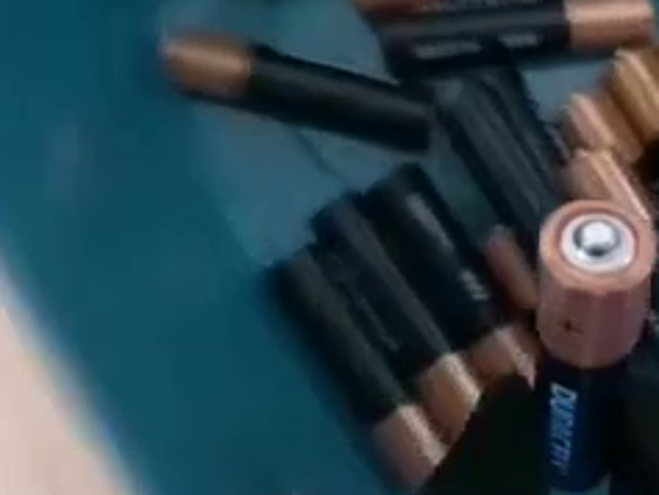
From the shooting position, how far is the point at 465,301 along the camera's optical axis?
0.447 feet

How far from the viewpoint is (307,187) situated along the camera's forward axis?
0.498ft

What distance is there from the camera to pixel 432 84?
0.474 ft

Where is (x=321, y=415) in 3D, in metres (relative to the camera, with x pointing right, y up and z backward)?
(-0.001, -0.027, -0.146)

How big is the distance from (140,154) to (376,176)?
36 mm

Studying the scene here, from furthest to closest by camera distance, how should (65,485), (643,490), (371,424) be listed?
(65,485)
(371,424)
(643,490)

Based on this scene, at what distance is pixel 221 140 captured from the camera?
154 millimetres

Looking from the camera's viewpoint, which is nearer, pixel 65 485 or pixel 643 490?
pixel 643 490

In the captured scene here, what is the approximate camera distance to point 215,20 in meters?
0.155

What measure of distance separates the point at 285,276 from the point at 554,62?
5.4cm

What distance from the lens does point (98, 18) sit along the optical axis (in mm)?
143

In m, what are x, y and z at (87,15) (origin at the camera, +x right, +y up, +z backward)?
(-0.034, 0.033, -0.141)

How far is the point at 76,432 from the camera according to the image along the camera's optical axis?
0.537 ft

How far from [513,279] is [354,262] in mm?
24

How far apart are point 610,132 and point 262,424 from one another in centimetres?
7.0

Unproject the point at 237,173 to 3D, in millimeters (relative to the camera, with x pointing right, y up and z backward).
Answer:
(-14, 12, -153)

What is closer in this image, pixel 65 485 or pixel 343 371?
pixel 343 371

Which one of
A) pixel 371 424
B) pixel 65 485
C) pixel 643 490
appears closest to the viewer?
pixel 643 490

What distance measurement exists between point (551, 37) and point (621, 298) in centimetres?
6.3

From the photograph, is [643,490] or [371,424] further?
[371,424]

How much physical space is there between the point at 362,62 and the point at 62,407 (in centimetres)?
7.8

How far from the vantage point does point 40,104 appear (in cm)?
13.0

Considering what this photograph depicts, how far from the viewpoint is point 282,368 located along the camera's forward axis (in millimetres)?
147
